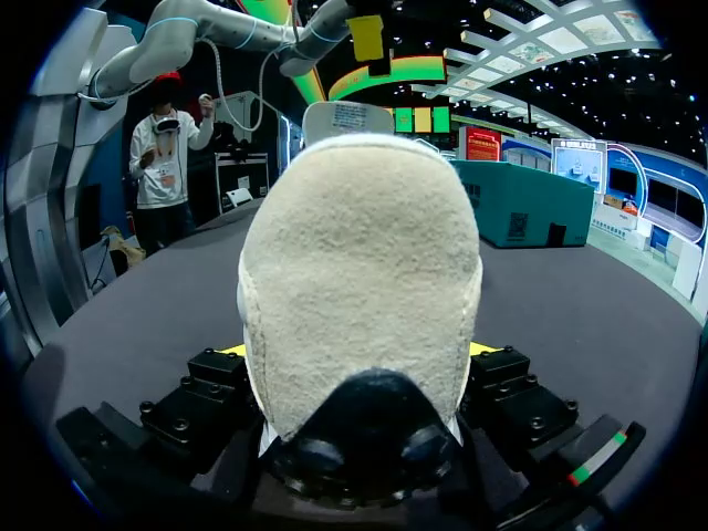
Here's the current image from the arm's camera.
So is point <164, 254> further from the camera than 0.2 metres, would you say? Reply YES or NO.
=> YES
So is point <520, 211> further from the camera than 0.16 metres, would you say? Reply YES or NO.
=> YES
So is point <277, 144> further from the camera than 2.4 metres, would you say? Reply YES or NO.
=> YES
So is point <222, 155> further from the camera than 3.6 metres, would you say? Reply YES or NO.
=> NO
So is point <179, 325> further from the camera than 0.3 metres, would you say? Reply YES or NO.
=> NO
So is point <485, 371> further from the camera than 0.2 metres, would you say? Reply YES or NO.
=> NO
